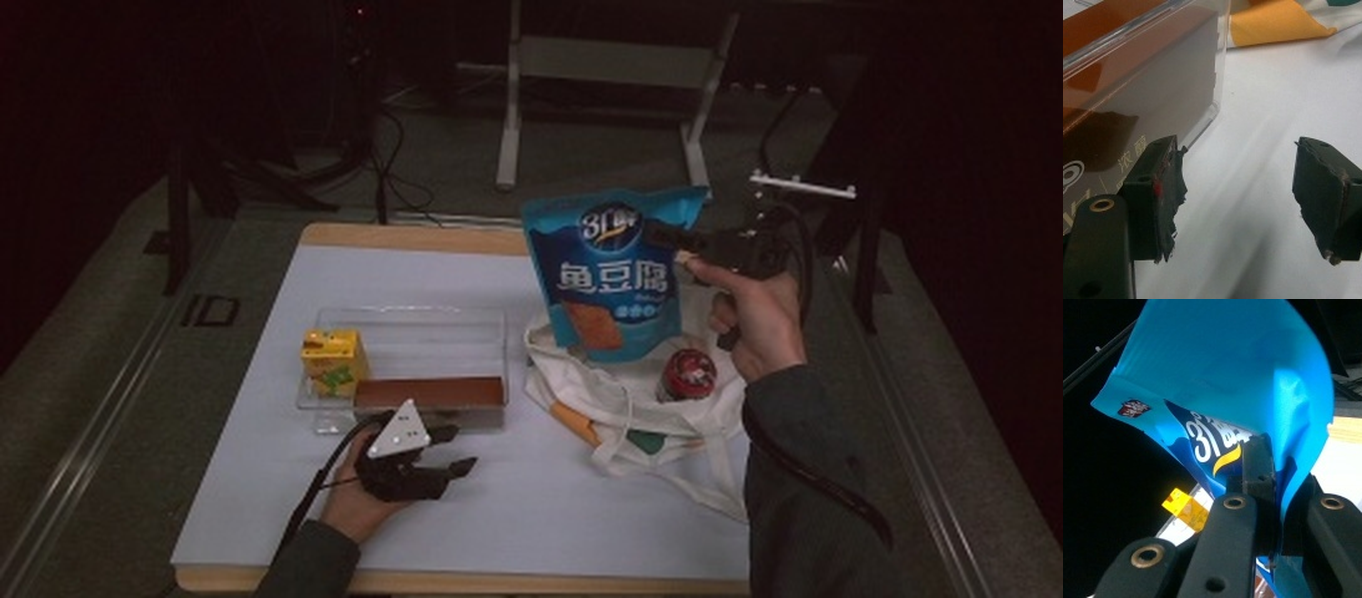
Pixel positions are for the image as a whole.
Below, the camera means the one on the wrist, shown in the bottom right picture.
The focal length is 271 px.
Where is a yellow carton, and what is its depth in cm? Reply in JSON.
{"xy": [1185, 507], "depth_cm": 45.3}
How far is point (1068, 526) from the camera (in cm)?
114.4
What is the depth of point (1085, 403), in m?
1.077
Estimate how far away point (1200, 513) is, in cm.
47.3
